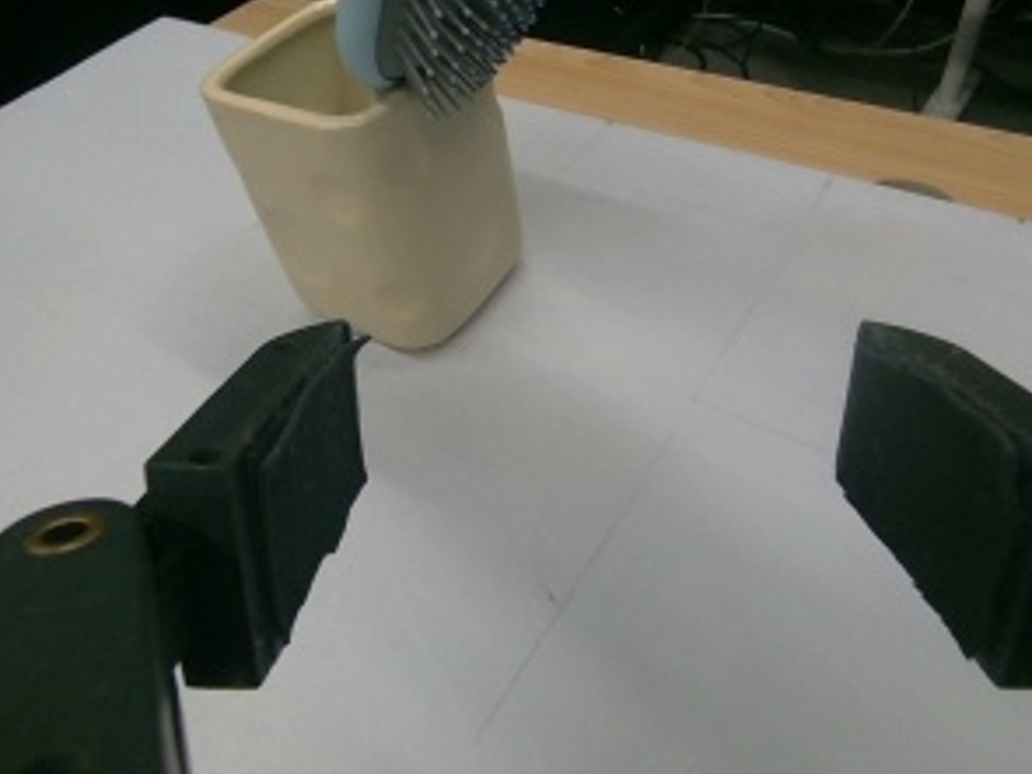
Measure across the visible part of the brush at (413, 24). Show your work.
True span ≈ 5.5 cm
Endpoints: (337, 24), (529, 24)
Span in pixels = 529 - 337 = 192 px
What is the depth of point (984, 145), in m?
0.387
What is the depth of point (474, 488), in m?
0.261
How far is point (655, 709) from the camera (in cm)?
20.6
